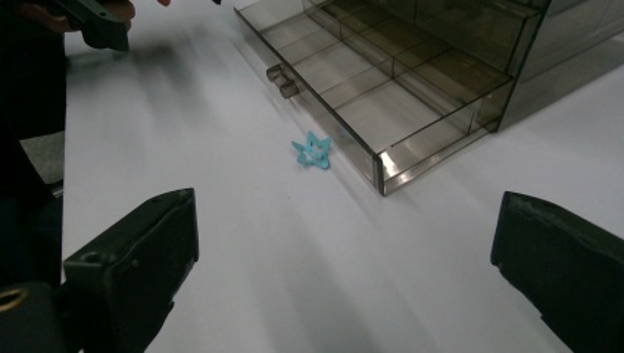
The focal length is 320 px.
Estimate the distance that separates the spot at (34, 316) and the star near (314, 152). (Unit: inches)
6.5 in
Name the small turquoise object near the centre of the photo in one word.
Star
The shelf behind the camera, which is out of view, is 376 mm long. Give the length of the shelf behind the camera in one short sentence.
The shelf is 376 mm long.
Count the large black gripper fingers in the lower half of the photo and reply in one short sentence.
There are two large black gripper fingers.
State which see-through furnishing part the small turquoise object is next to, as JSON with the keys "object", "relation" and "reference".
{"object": "small turquoise object", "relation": "next to", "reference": "open drawer"}
